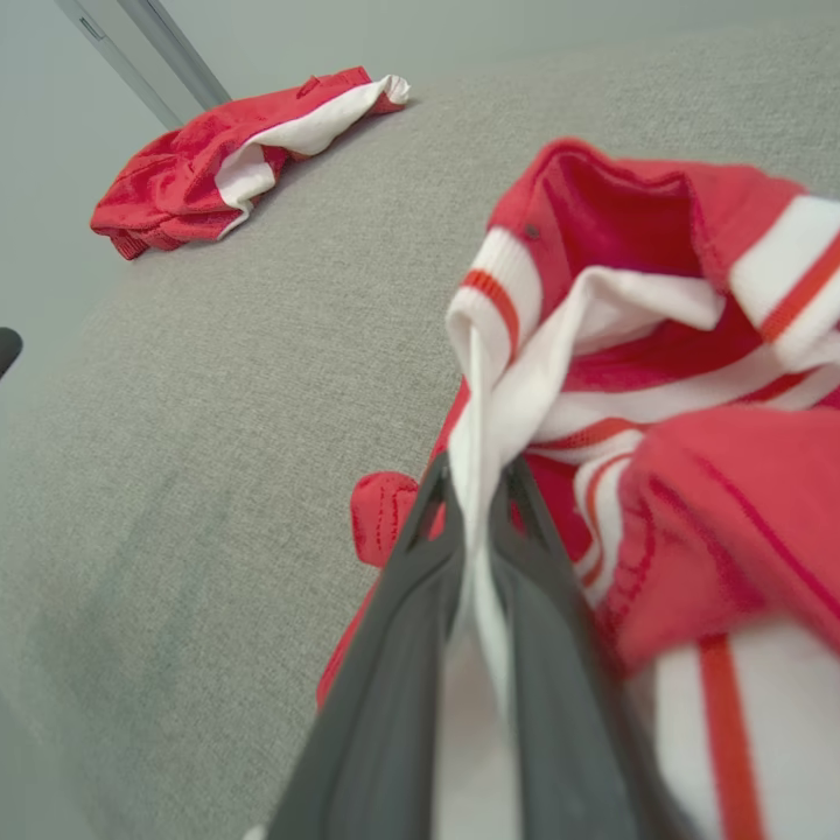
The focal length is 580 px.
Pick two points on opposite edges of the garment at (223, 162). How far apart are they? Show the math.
Physical span ≈ 24.6 cm
Edge pixels: (112, 242), (357, 67)
Span in the image = √((357 - 112)² + (242 - 67)²) = 301 px
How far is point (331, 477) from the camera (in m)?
0.235
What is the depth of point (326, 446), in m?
0.244
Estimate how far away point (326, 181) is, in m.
0.383
